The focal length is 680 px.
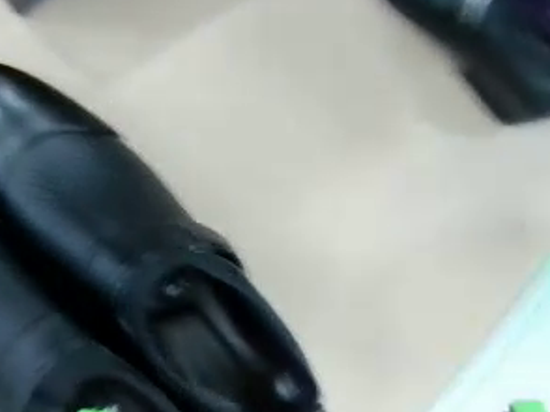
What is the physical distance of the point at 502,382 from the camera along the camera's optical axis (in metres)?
0.663

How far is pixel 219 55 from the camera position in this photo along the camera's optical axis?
0.442m

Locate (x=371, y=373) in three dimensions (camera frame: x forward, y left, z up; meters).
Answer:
(0.451, -0.065, -0.114)

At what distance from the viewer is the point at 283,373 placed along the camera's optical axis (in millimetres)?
336

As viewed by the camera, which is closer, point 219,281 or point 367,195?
point 219,281

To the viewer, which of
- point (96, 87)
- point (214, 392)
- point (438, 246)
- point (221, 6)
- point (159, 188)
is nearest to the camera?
point (214, 392)

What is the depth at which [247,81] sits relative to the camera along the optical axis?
44.7 cm

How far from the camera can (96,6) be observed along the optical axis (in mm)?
413

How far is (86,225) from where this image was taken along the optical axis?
0.328 m

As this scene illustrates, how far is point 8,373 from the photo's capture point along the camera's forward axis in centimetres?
28.8

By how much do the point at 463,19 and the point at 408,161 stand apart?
0.113 meters

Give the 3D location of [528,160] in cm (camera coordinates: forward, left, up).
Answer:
(53.8, -21.1, 3.9)

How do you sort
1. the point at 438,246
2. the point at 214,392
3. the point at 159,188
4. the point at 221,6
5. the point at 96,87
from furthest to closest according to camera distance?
the point at 438,246 → the point at 221,6 → the point at 96,87 → the point at 159,188 → the point at 214,392

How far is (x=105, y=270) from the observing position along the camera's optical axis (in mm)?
317

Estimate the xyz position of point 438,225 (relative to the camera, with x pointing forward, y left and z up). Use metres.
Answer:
(0.492, -0.121, -0.014)

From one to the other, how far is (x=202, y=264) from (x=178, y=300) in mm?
22

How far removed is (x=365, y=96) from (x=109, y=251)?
0.240 meters

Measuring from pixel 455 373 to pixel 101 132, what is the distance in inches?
11.91

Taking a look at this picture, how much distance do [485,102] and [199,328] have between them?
31.8 centimetres

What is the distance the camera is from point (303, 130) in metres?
0.459

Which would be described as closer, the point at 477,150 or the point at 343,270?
the point at 343,270

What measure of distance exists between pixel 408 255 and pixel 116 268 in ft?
0.773
